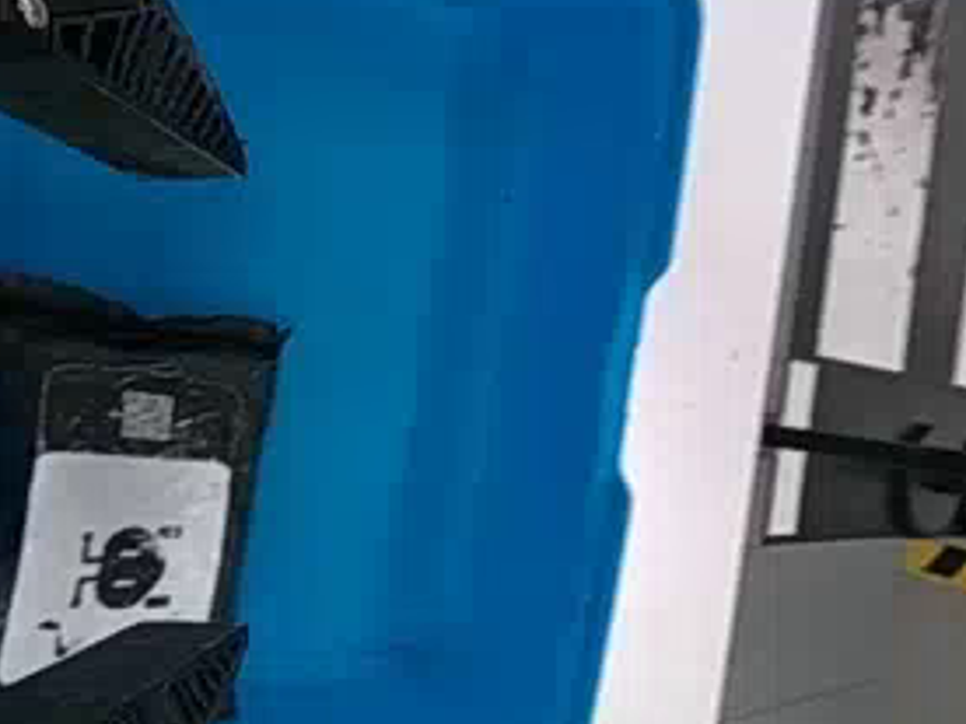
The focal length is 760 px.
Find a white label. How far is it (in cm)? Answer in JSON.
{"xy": [124, 519], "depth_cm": 22.0}
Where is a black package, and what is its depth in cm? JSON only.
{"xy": [131, 393], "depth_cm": 22.0}
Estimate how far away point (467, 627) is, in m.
0.318
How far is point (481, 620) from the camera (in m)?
0.315
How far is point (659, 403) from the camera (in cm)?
40.6
